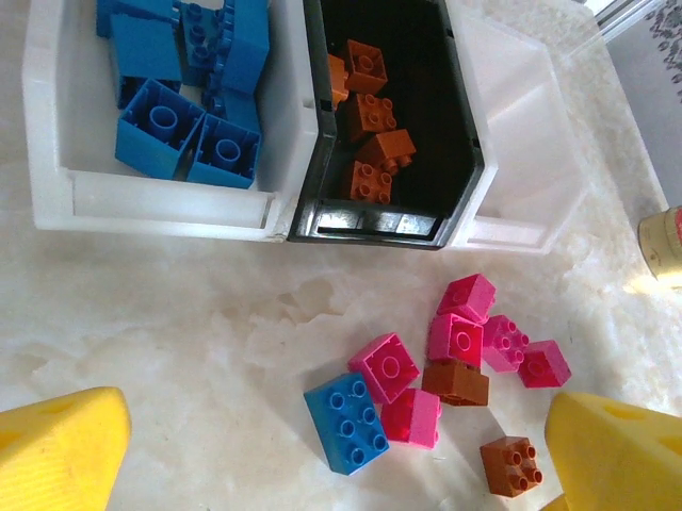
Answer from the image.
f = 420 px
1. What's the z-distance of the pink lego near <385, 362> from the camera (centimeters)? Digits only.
25.8
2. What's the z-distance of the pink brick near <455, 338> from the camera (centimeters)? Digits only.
29.1
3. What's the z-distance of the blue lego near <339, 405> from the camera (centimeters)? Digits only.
23.4
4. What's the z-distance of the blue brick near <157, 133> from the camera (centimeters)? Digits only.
21.0
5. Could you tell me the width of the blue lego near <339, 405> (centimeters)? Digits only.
3.4
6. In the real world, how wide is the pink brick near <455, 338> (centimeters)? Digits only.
3.6
